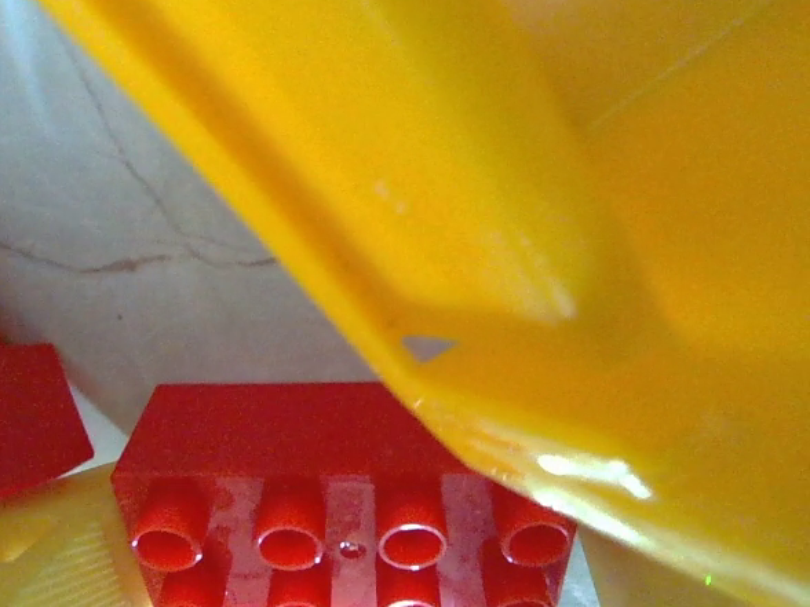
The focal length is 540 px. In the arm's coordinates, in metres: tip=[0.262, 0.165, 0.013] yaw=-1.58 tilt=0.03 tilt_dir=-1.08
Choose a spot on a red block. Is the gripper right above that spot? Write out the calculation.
Red block: pixel (331, 503)
Spot straight below the gripper: (371, 482)
Error right in the picture ≈ -0.005 m
Error up in the picture ≈ 0.012 m (measured in the arm's xy plane; from this camera angle, the point appears below the landing spot)
Picture right, in the arm's axes = (cos(yaw), sin(yaw)) = (cos(-1.58), sin(-1.58)) = (-0.009, -1.000)
Picture up, in the arm's axes = (-sin(yaw), cos(yaw)) = (1.000, -0.009)
Move = error right × picture right + error up × picture up = -0.005 × (-0.009, -1.000) + 0.012 × (1.000, -0.009) = (0.012, 0.005) m
Goal = tip + move = (0.262, 0.165) + (0.012, 0.005) = (0.274, 0.170) m
Distance to move = √(0.012² + 0.005²) = 0.013 m
Lined up (within 0.02 m)? 0.013 < 0.02, so yes
